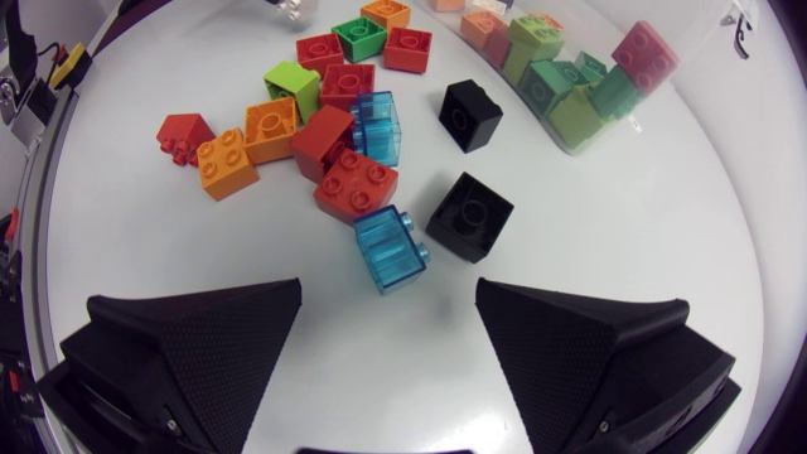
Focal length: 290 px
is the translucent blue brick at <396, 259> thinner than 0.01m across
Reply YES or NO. NO
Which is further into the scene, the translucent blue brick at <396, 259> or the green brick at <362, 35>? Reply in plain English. Out of the translucent blue brick at <396, 259> and the green brick at <362, 35>, the one further from the camera is the green brick.
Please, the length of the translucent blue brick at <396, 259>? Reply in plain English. The estimate for the length of the translucent blue brick at <396, 259> is 0.034m.
